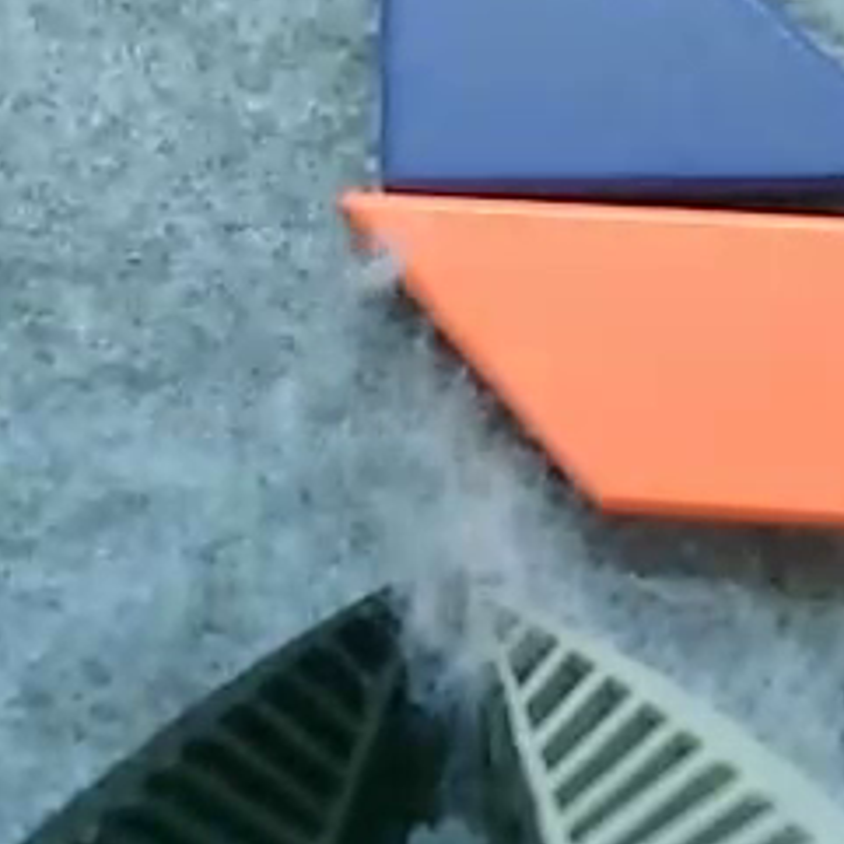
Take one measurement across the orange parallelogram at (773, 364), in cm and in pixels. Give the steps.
Actual span ≈ 2.5 cm
Opposite edges: (762, 525), (784, 214)
Apparent span = √((784 − 762)² + (525 − 214)²) = 312 px
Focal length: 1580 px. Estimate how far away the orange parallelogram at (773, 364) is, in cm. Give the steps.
Depth = focal length × actual span ÷ apparent span = 1580 × 2.5 ÷ 312 = 12.7 cm
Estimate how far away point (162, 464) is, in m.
0.136
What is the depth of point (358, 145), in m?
0.139
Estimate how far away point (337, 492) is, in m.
0.135
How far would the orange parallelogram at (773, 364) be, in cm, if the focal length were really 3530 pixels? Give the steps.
Depth = focal length × actual span ÷ apparent span = 3530 × 2.5 ÷ 312 = 28.3 cm
